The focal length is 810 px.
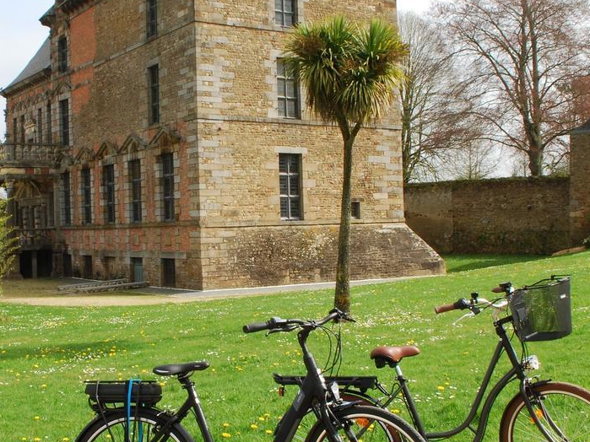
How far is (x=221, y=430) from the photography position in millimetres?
6137

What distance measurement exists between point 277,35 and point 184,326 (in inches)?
526

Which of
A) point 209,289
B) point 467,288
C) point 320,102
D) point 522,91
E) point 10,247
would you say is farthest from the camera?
point 522,91

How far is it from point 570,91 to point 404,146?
26.2ft

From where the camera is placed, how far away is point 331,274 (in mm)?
25063

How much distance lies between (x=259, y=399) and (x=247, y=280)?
16.4 m

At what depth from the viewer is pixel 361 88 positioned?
1344cm

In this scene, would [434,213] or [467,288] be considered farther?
[434,213]

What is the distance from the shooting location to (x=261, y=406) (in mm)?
6932

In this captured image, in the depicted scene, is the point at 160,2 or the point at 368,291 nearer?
the point at 368,291

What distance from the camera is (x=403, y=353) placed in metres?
4.50

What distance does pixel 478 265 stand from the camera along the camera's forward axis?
1264 inches

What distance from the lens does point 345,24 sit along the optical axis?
1382 centimetres

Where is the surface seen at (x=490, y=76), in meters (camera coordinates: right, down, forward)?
(9.30, -6.93, 40.50)

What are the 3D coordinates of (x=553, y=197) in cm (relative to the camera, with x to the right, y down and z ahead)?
(1018, -90, 3371)

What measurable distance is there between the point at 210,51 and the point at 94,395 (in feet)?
65.8

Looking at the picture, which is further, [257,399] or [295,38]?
[295,38]

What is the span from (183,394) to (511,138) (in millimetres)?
34833

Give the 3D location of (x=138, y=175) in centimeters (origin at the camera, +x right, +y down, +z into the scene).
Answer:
(-518, -153, 2659)

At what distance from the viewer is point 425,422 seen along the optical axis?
6.39m

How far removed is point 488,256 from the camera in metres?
35.1

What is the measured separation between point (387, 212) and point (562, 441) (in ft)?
72.8

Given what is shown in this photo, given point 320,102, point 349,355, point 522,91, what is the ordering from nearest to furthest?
point 349,355
point 320,102
point 522,91
